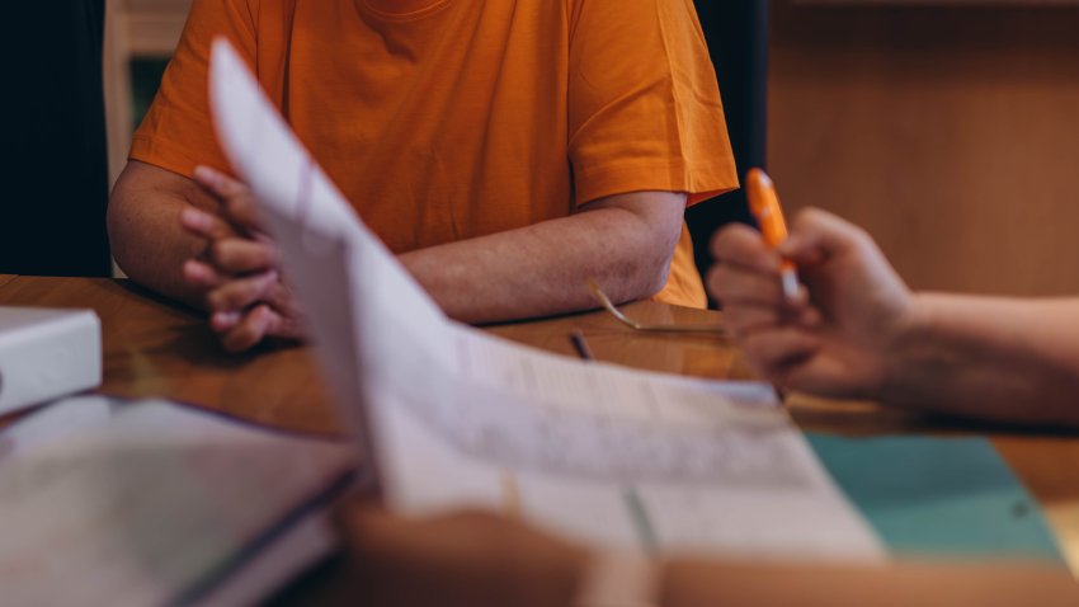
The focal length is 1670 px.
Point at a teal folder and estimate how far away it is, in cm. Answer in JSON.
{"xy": [938, 497], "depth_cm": 79.9}
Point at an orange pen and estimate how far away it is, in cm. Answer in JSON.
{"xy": [771, 222], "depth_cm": 96.3}
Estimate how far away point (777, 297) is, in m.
0.91
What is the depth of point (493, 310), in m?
1.15
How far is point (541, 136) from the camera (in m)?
1.39
